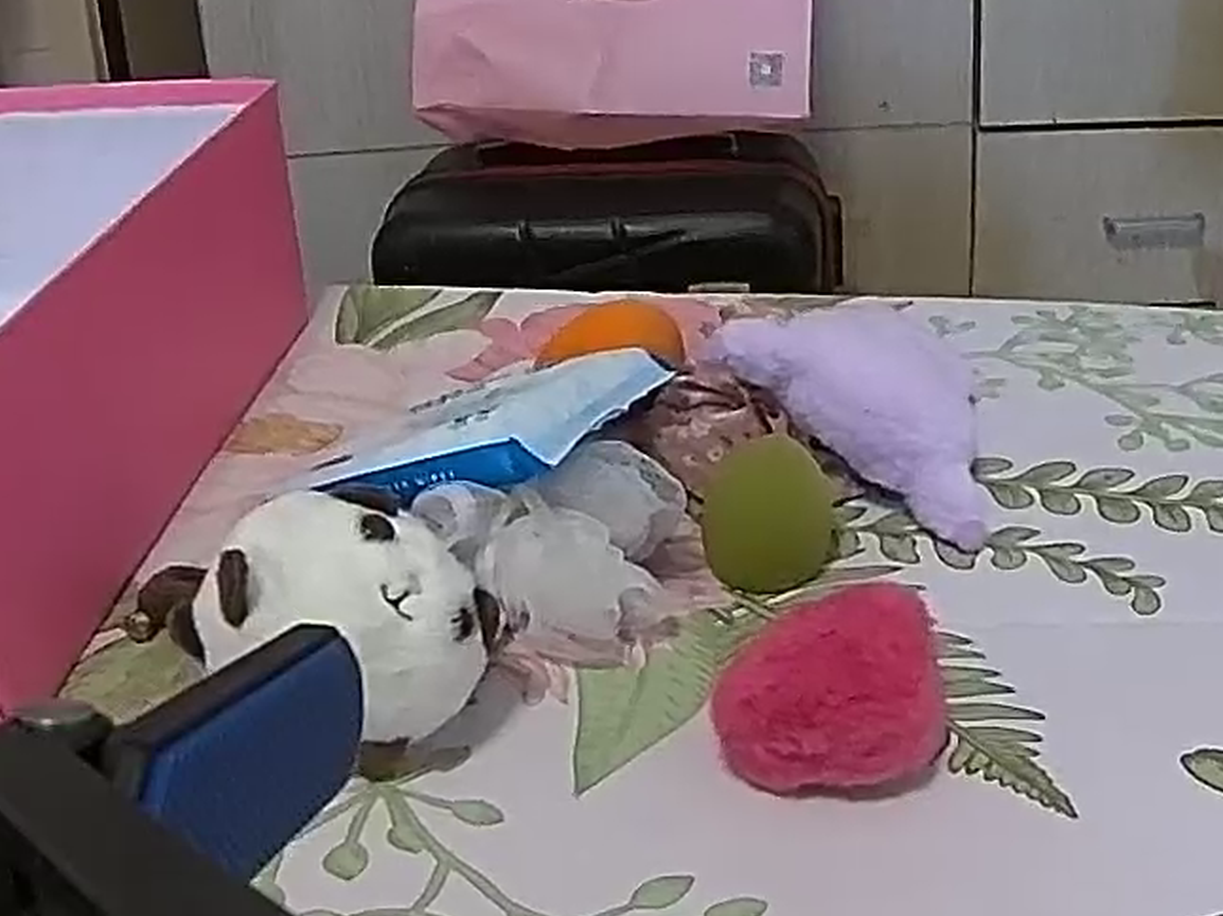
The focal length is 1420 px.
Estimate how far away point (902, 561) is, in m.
0.442
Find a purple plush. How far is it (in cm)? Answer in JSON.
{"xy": [885, 404], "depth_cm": 45.1}
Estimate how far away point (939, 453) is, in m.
0.452
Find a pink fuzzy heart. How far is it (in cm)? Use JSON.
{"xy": [828, 689], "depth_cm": 33.8}
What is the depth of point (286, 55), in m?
1.198
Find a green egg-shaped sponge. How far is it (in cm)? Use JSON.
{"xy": [767, 521], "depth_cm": 42.2}
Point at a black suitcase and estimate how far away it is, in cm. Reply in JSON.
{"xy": [608, 218], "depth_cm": 105.3}
